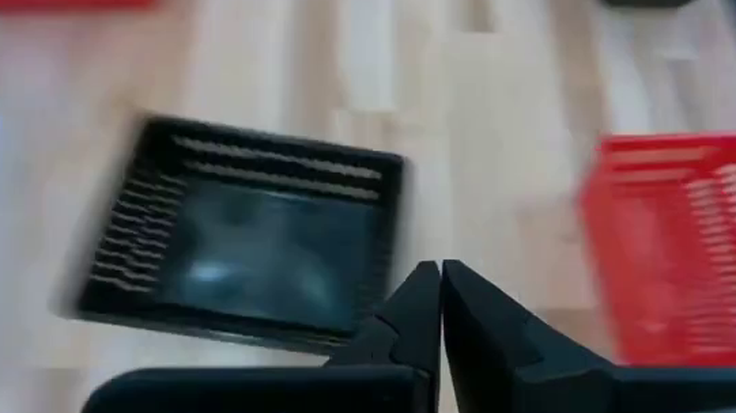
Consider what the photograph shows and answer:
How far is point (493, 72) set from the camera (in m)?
0.350

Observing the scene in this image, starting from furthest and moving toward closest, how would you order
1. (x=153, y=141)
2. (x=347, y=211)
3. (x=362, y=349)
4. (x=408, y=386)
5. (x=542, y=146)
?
(x=542, y=146), (x=347, y=211), (x=153, y=141), (x=362, y=349), (x=408, y=386)

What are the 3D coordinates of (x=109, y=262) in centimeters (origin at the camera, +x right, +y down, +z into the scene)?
(-13.3, 2.9, 23.6)

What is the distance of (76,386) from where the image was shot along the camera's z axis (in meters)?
0.264

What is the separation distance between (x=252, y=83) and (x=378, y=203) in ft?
0.454

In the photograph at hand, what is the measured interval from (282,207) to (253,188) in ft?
0.074

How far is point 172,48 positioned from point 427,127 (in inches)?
8.09

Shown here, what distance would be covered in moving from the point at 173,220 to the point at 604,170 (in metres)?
0.270

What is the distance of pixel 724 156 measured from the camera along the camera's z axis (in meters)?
0.284

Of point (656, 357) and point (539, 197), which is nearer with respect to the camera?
point (656, 357)

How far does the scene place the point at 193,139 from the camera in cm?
25.9

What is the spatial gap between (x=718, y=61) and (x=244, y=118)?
0.405 m

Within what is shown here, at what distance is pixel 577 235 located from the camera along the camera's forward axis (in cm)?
30.4

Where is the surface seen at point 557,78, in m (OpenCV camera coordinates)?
(0.155, -0.106, 0.351)

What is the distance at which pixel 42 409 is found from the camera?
259mm

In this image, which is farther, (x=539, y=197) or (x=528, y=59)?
(x=528, y=59)

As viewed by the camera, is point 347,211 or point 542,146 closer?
point 347,211

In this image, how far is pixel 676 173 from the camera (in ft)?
0.999

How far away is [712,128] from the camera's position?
0.339m

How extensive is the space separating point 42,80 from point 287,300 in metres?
0.245

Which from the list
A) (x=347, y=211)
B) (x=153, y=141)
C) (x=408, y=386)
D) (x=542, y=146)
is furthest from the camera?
(x=542, y=146)

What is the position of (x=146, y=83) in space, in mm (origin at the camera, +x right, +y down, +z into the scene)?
(-163, -91, 336)

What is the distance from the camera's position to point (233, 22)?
35.7 cm
